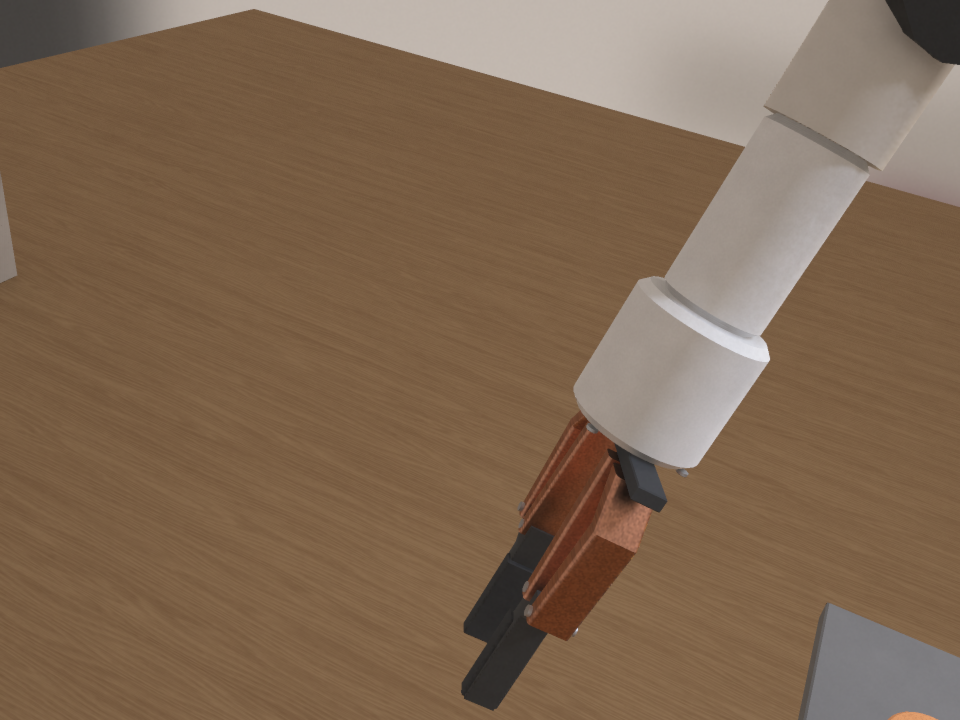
> How much distance separates the camera from the surface at (x=504, y=391)? No need to be exact.
Approximately 2.8 metres.
> Guess how far the surface at (x=776, y=323) is from the lens. No need to be exact.
Its depth is about 3.4 metres.
> the depth at the surface at (x=885, y=462)? No need to be exact.
The camera is 2.7 metres from the surface at (x=885, y=462).
